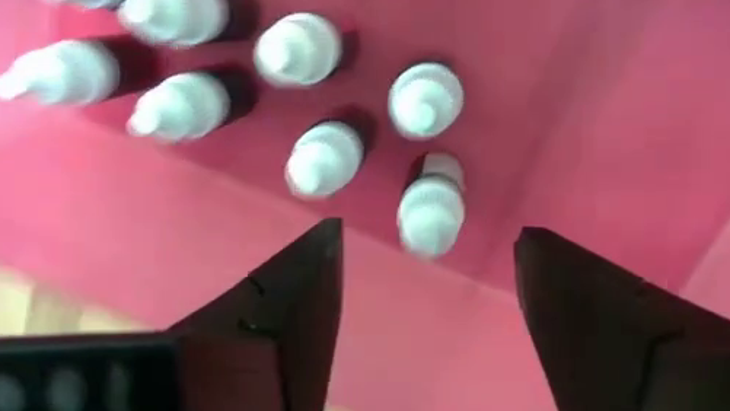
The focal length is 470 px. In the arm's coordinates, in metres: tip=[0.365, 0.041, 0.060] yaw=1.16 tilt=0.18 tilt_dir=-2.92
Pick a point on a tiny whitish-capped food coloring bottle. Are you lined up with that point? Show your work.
Tiny whitish-capped food coloring bottle: at (430, 209)
Going straight down, the gripper lands at: (436, 223)
Error right in the image ≈ -0.002 m
Error up in the image ≈ 0.004 m
Image right, in the arm's axes = (cos(yaw), sin(yaw)) = (cos(1.16), sin(1.16)) = (0.399, 0.917)
Image up, in the arm's axes = (-sin(yaw), cos(yaw)) = (-0.917, 0.399)
Move = error right × image right + error up × image up = -0.002 × (0.399, 0.917) + 0.004 × (-0.917, 0.399) = (-0.004, 0.000) m
New position = tip + move = (0.365, 0.041) + (-0.004, 0.000) = (0.361, 0.041) m
Length of the move = √((-0.004)² + 0.000²) = 0.004 m
Lined up (within 0.02 m)? 0.004 < 0.02, so yes
